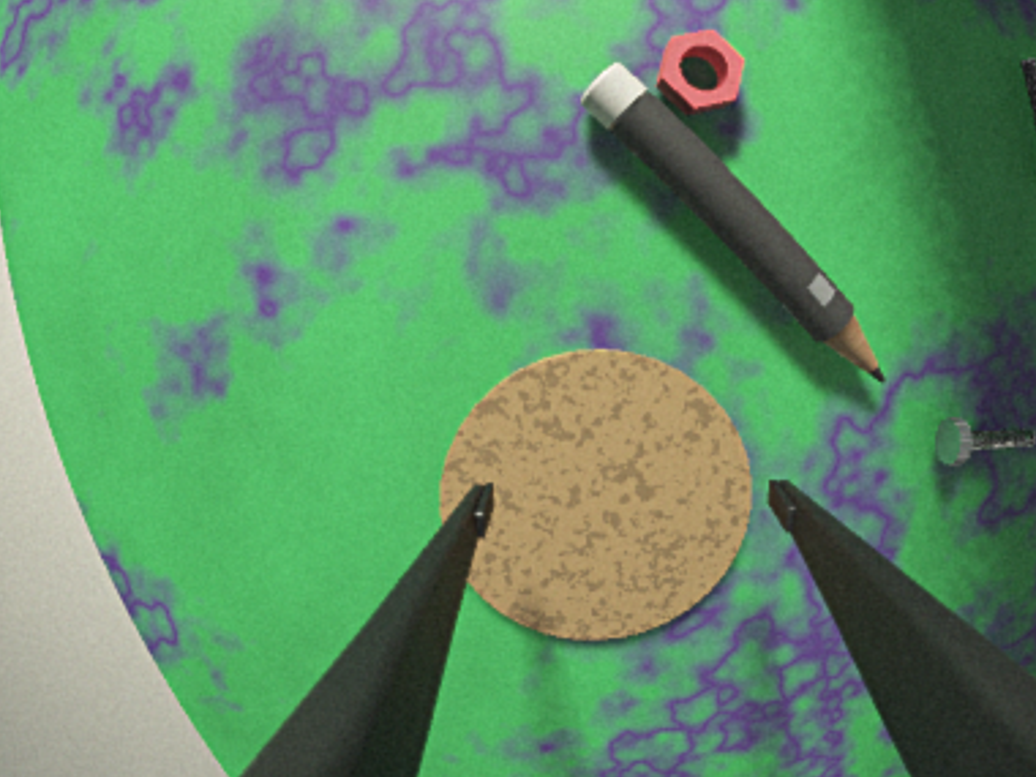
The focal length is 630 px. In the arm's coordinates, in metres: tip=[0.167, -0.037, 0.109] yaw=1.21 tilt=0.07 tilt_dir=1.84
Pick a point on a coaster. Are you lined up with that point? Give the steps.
Coaster: pixel (601, 494)
Where the gripper would land: (617, 450)
Error right in the image ≈ -0.004 m
Error up in the image ≈ -0.012 m
Image right, in the arm's axes = (cos(yaw), sin(yaw)) = (cos(1.21), sin(1.21)) = (0.353, 0.936)
Image up, in the arm's axes = (-sin(yaw), cos(yaw)) = (-0.936, 0.353)
Move = error right × image right + error up × image up = -0.004 × (0.353, 0.936) + (-0.012) × (-0.936, 0.353) = (0.010, -0.008) m
New position = tip + move = (0.167, -0.037) + (0.010, -0.008) = (0.177, -0.045) m
Length of the move = √(0.010² + (-0.008)²) = 0.013 m
Lined up (within 0.02 m)? 0.013 < 0.02, so yes
